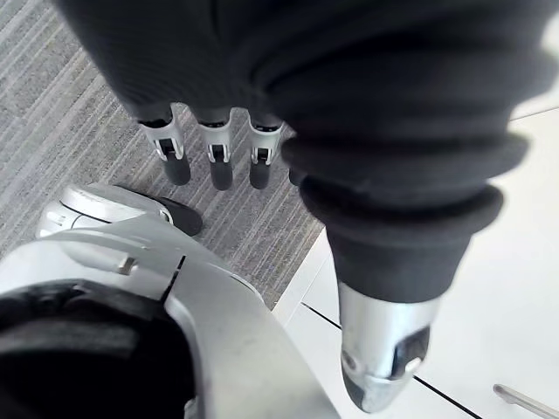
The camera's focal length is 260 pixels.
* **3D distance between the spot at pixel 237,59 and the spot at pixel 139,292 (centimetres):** 10.3
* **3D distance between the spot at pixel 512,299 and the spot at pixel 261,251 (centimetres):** 45.5
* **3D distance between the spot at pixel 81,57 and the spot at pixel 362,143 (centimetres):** 63.4
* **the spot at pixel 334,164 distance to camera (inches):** 2.5
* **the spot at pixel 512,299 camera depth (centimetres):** 26.4
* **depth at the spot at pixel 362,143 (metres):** 0.061
